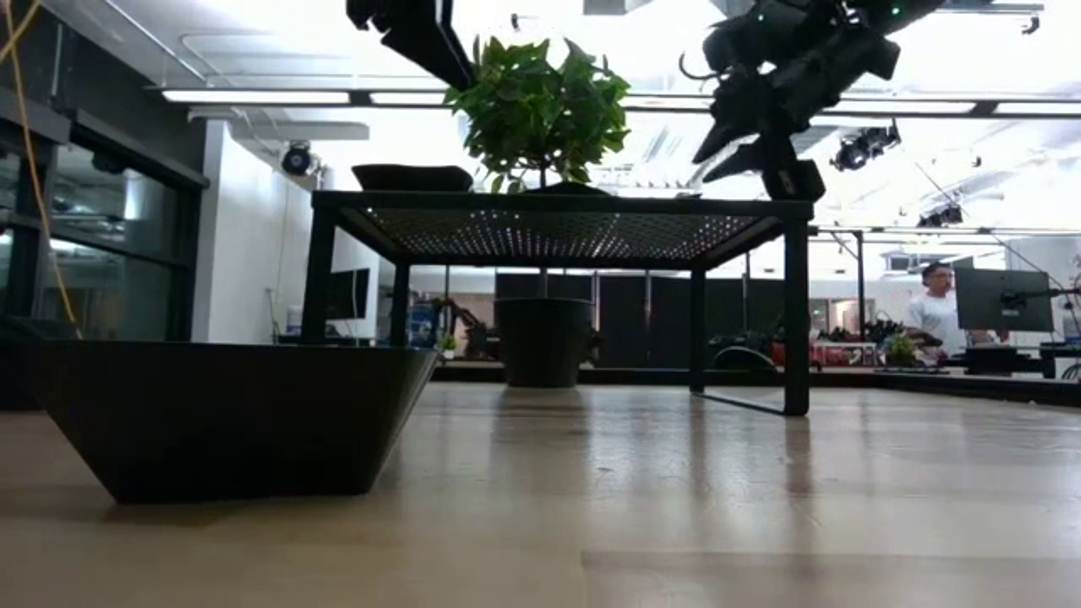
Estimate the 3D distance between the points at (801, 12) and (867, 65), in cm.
8.5
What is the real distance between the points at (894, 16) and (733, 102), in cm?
16.6
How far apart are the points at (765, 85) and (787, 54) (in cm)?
10.3
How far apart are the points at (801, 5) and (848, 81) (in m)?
0.103
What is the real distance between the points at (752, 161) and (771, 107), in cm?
5.3
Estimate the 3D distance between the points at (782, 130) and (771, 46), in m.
0.110
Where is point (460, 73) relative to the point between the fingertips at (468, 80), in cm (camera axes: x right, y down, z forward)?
-0.4, 0.4, -2.4
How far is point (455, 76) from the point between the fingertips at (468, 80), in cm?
2.5
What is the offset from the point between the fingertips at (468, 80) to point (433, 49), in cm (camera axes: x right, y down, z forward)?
-2.5, -1.1, -3.8
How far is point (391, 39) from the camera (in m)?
0.457
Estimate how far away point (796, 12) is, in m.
0.550
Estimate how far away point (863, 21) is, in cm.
53.2
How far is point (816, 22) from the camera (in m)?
0.556
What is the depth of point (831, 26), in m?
0.546
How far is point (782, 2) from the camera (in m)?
0.568
